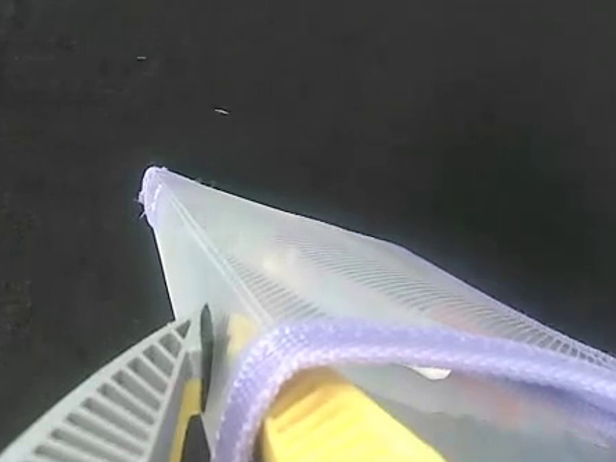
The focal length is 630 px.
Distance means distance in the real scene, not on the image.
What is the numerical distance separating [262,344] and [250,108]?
226 millimetres

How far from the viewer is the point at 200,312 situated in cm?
13.7

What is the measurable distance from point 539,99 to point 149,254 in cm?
22.9

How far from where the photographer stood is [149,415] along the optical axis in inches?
3.95

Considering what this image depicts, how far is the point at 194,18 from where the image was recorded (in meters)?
0.312

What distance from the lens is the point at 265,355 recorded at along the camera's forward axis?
0.104 metres

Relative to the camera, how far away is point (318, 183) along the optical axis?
1.064 ft

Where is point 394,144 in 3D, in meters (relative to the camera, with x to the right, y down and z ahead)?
(0.046, -0.046, 0.335)

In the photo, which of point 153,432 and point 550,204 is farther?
point 550,204

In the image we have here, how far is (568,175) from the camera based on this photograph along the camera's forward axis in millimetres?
359

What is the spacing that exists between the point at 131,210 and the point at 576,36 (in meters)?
0.265

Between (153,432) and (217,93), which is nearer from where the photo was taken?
(153,432)

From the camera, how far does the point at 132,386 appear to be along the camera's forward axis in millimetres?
106

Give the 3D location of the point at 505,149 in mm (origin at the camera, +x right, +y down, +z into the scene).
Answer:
(108, -45, 350)

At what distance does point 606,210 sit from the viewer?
0.364 metres

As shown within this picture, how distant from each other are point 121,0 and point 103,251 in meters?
0.123

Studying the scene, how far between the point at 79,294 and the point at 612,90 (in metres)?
0.311

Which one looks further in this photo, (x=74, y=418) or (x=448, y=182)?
(x=448, y=182)

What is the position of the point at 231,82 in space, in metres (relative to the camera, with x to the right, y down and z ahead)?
(-0.039, -0.075, 0.315)

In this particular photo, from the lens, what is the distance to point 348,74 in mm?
331
